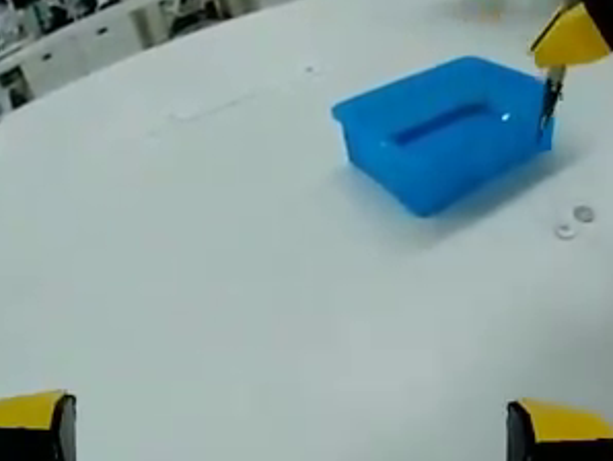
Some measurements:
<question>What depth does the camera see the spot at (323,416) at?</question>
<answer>8.3 inches</answer>
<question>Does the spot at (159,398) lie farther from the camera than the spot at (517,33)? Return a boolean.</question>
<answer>False</answer>
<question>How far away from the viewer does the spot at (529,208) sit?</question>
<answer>11.3 inches</answer>
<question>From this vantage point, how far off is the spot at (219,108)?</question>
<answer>21.7 inches</answer>
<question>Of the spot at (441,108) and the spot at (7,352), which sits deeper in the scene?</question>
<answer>The spot at (441,108)</answer>
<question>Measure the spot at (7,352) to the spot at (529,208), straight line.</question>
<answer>16.6 inches</answer>
